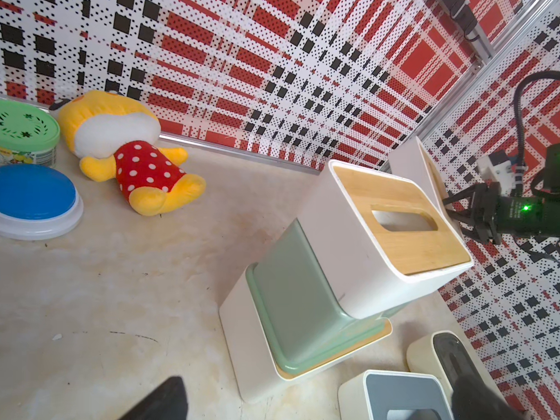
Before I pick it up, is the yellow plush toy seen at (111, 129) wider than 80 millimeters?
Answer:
Yes
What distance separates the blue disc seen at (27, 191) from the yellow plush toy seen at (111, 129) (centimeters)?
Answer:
The distance is about 11.5 centimeters.
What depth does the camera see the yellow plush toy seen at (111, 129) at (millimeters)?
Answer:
Depth: 363 millimeters.
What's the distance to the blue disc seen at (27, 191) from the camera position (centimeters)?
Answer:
Around 30.0 centimeters.
